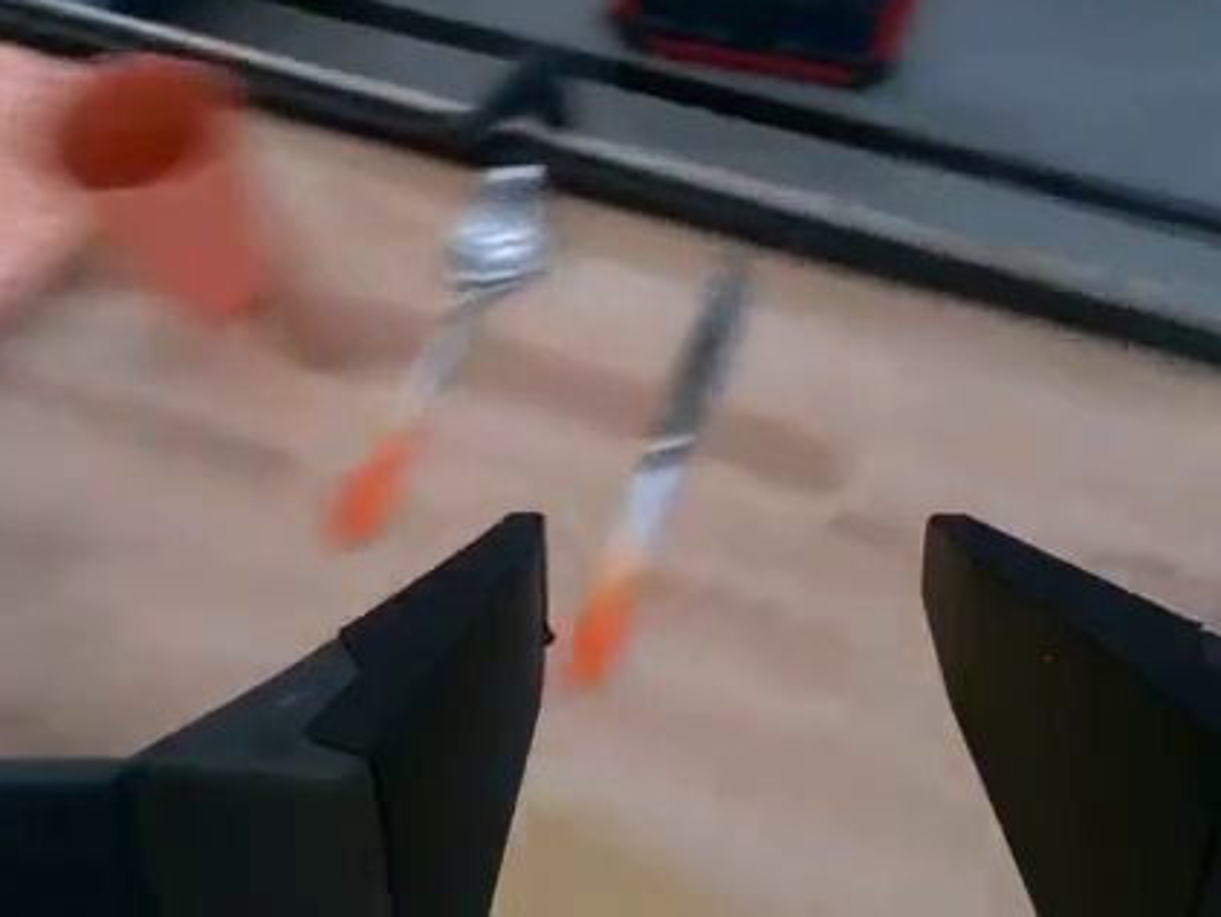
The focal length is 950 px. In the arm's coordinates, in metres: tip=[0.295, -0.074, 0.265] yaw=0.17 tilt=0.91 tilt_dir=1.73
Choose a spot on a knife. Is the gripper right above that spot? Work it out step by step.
Knife: at (603, 626)
Going straight down, the gripper lands at: (671, 849)
Gap right in the picture ≈ -0.028 m
Gap up in the picture ≈ 0.084 m
Picture right, in the arm's axes = (cos(yaw), sin(yaw)) = (cos(0.17), sin(0.17)) = (0.986, 0.169)
Picture up, in the arm's axes = (-sin(yaw), cos(yaw)) = (-0.169, 0.986)
Move = gap right × picture right + gap up × picture up = -0.028 × (0.986, 0.169) + 0.084 × (-0.169, 0.986) = (-0.042, 0.078) m
Goal = tip + move = (0.295, -0.074) + (-0.042, 0.078) = (0.253, 0.004) m
Distance to move = √((-0.042)² + 0.078²) = 0.089 m
Lined up (within 0.02 m)? 0.089 ≥ 0.02, so no
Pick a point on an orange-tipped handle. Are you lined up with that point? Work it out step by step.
Orange-tipped handle: at (366, 501)
Going straight down, the gripper lands at: (671, 849)
Gap right in the picture ≈ -0.133 m
Gap up in the picture ≈ 0.135 m
Picture right, in the arm's axes = (cos(yaw), sin(yaw)) = (cos(0.17), sin(0.17)) = (0.986, 0.169)
Picture up, in the arm's axes = (-sin(yaw), cos(yaw)) = (-0.169, 0.986)
Move = gap right × picture right + gap up × picture up = -0.133 × (0.986, 0.169) + 0.135 × (-0.169, 0.986) = (-0.154, 0.111) m
Goal = tip + move = (0.295, -0.074) + (-0.154, 0.111) = (0.141, 0.037) m
Distance to move = √((-0.154)² + 0.111²) = 0.190 m
Lined up (within 0.02 m)? 0.190 ≥ 0.02, so no
